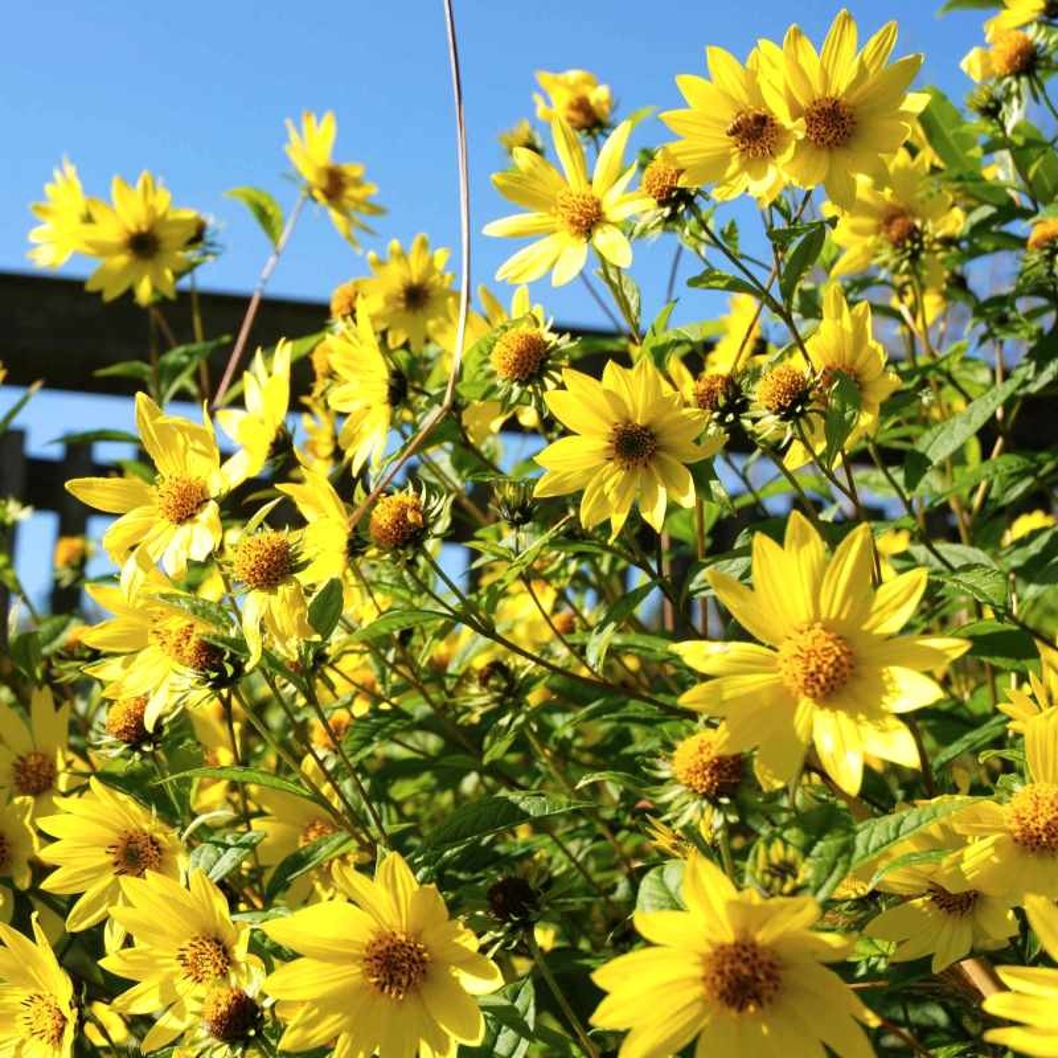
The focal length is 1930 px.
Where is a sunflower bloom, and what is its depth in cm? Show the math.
Position in the image: (817, 657)
Edges: (799, 515), (844, 790)
Span in pixels = √((844 − 799)² + (790 − 515)²) = 279 px
Real span ≈ 6.7 cm
Distance from the camera = focal length × real span / span in pixels = 1930 × 6.7 / 279 = 46.3 cm
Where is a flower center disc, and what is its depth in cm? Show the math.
Position in the image: (815, 663)
Edges: (779, 672), (852, 652)
Span in pixels = √((852 − 779)² + (672 − 652)²) = 76 px
Real span ≈ 1.8 cm
Distance from the camera = focal length × real span / span in pixels = 1930 × 1.8 / 76 = 45.7 cm
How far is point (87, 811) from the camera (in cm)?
56.8
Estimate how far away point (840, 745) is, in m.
0.464
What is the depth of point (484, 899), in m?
0.549
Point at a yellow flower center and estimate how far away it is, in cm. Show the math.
Position in the image: (742, 976)
Edges: (702, 968), (782, 983)
Span in pixels = √((782 − 702)² + (983 − 968)²) = 81 px
Real span ≈ 1.8 cm
Distance from the camera = focal length × real span / span in pixels = 1930 × 1.8 / 81 = 42.9 cm
